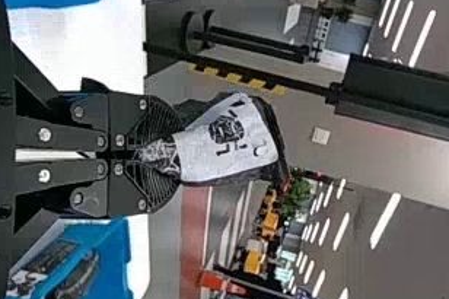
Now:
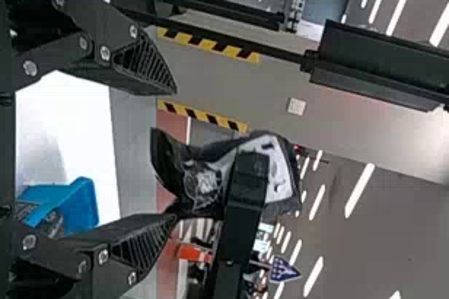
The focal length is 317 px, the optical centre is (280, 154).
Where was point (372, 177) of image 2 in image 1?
[399, 207]
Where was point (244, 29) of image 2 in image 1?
[268, 62]
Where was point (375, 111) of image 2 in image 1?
[401, 141]
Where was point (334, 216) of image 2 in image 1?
[360, 247]
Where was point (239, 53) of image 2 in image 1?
[265, 85]
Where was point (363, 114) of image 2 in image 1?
[389, 144]
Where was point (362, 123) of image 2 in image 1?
[387, 153]
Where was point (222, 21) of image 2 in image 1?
[249, 54]
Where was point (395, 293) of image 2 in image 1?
out of view
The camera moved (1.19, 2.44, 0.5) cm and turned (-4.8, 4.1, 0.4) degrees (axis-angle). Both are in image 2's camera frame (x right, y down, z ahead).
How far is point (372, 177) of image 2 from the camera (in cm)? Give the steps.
In image 1: (399, 207)
Lens distortion: small
With the camera's turn undone = (399, 207) rotated by (4.8, -4.1, -0.4) degrees = (373, 178)
Parallax in x = 373 − 372 = 1 px, too small to triangulate
Depth by eye ≈ 461.3 cm
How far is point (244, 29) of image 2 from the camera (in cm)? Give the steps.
In image 1: (268, 62)
Lens distortion: small
With the camera's turn undone = (268, 62) rotated by (4.8, -4.1, -0.4) degrees = (244, 32)
Parallax in y = 32 − 29 = 3 px, too small to triangulate
Depth by eye ≈ 262.6 cm
